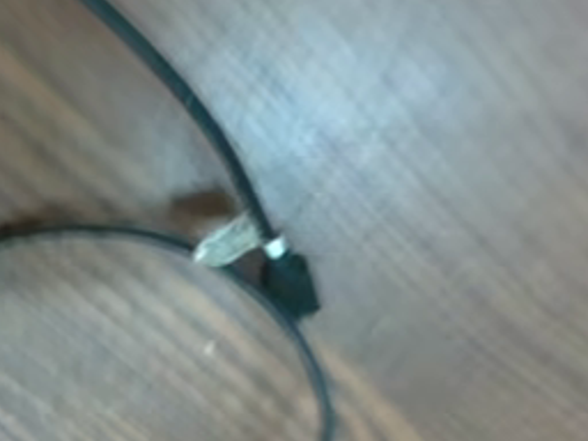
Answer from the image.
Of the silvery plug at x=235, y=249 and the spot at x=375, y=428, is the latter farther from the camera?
yep
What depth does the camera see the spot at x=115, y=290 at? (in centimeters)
18.5
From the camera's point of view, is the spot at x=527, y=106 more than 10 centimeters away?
yep
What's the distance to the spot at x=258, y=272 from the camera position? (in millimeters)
194
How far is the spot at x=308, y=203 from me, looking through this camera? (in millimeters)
193
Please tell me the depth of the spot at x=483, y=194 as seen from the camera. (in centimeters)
20.5
